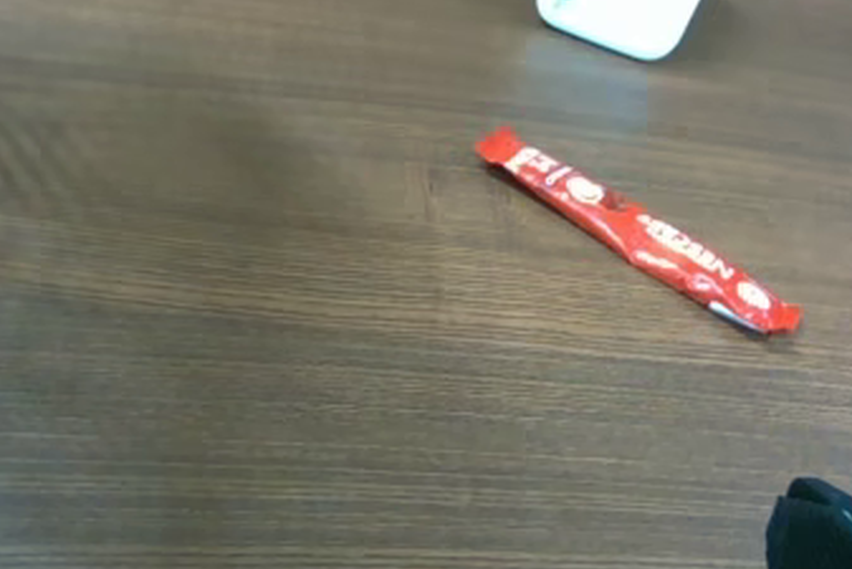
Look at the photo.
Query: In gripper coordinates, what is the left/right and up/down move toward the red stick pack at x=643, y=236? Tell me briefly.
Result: You'd move 121 millimetres to the right and 86 millimetres down.
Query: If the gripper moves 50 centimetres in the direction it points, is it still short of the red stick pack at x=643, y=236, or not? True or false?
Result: False
